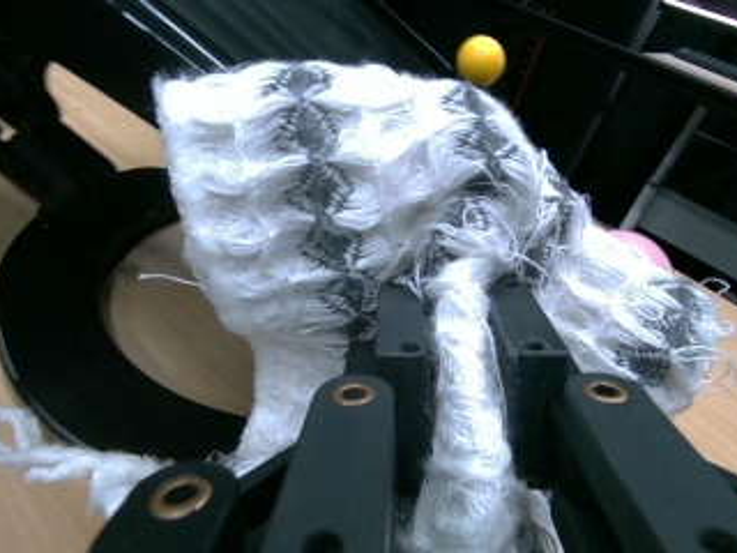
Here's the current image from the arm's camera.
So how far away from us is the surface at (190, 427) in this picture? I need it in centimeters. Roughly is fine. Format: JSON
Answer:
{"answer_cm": 21}
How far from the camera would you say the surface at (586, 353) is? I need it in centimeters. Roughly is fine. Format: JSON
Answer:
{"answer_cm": 10}
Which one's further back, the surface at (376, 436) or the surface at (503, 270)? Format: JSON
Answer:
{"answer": "surface at (503, 270)"}
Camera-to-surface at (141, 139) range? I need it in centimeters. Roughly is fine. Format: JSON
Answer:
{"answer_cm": 40}
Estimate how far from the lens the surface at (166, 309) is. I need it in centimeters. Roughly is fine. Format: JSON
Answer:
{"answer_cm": 27}
